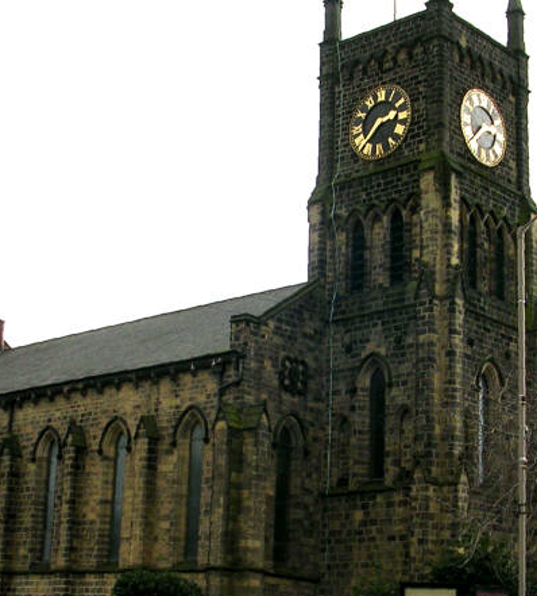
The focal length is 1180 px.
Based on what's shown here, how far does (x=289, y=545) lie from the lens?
38.6m

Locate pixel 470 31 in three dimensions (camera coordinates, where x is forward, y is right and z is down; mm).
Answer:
(42849, 7244, -9538)

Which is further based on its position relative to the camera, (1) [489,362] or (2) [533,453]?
(1) [489,362]

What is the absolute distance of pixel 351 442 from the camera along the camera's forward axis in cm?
3935

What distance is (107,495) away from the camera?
41.7 metres

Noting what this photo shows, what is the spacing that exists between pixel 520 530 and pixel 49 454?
25.3 meters

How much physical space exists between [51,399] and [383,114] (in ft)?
53.4

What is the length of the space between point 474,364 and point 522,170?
852 centimetres

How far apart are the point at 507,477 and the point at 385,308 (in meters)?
7.56

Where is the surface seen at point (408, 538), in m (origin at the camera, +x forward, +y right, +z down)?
(36.29, 4.33, 7.44)

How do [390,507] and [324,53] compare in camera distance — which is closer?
[390,507]

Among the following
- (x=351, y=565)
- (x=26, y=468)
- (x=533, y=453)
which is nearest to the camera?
(x=533, y=453)

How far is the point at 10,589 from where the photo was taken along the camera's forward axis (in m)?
43.4

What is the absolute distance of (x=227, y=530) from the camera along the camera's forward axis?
36.2 m

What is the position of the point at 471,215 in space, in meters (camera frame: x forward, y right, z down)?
(41.21, 7.06, -2.85)

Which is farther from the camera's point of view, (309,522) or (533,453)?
(309,522)

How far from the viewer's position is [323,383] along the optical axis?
4079cm

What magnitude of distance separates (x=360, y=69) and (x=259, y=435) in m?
14.8

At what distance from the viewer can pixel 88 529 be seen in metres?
41.6

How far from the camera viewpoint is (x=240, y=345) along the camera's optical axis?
3790cm

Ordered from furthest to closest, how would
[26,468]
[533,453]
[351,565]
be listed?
1. [26,468]
2. [351,565]
3. [533,453]

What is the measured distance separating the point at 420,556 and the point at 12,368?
80.7ft

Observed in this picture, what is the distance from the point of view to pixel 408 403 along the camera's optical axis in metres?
38.2
